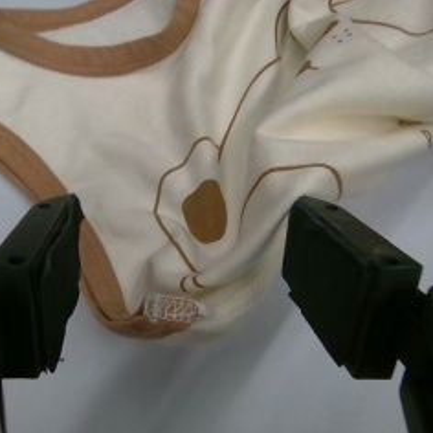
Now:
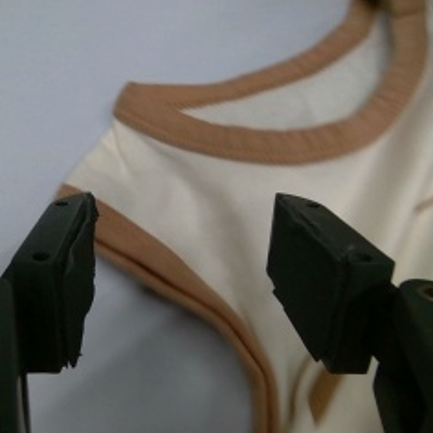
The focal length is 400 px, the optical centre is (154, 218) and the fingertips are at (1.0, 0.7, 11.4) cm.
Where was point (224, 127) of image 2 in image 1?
[70, 47]
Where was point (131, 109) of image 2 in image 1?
out of view
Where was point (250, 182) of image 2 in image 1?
[92, 91]
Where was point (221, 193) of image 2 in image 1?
[71, 101]
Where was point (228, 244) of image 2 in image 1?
[75, 138]
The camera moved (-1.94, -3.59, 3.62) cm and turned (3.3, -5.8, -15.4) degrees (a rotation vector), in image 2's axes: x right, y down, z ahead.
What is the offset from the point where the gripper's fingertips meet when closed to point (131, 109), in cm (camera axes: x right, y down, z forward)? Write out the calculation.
In image 1: out of view, so can't triangulate
Depth by eye ≈ 15.6 cm
Right of the camera = (x - centre x) × depth / focal length = (131 - 154) × 15.6 / 400 = -0.9 cm
Down from the camera = (y - centre y) × depth / focal length = (109 - 218) × 15.6 / 400 = -4.3 cm
Offset = (right, down, depth) - fingertips = (-0.9, -4.3, 15.6) - (1.0, 0.7, 11.4) = (-1.9, -5.0, 4.2) cm
Between the fingers? no
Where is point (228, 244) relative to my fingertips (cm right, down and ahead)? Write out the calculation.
In image 1: (75, 138)
Lens distortion: small
Corrected for the turn = (75, 138) rotated by (-3.3, 5.8, 15.4) degrees = (137, 150)
Shift in y = 150 - 244 = -94 px
Pixels from centre = 150 - 218 = -68 px
Depth = (focal length × move down - pixels from centre × move ahead) / shift = (400 × (-3.59) - (-68) × 3.62) / (-94) = (-1436 - (-246.16)) / (-94) = -1189.84 / (-94) = 12.7 cm
Right of the camera = (x - centre x) × depth / focal length = (228 - 154) × 12.7 / 400 = 2.3 cm
Down from the camera = (y - centre y) × depth / focal length = (244 - 218) × 12.7 / 400 = 0.8 cm
Offset = (right, down, depth) - fingertips = (2.3, 0.8, 12.7) - (1.0, 0.7, 11.4) = (1.3, 0.1, 1.3) cm
Between the fingers? maybe
